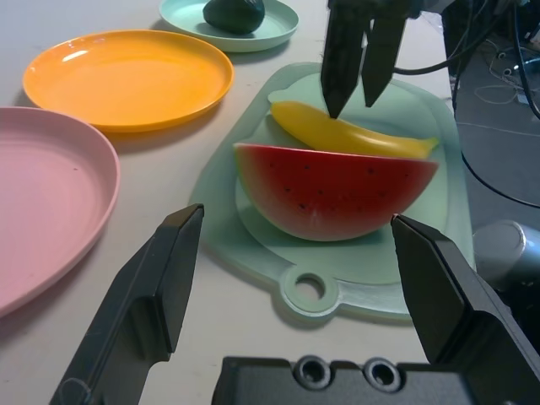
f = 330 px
How distant is the mint green plate @ (x=182, y=14) from the red watermelon wedge @ (x=319, y=196), in cm? Number only.
=> 41.4
The red watermelon wedge @ (x=319, y=196): how long, in cm? Number only.
=> 10.5
When you look at this photo, can you tell me which of the two, the mint green plate @ (x=182, y=14) or the red watermelon wedge @ (x=319, y=196), is positioned farther away from the camera that took it?
=> mint green plate
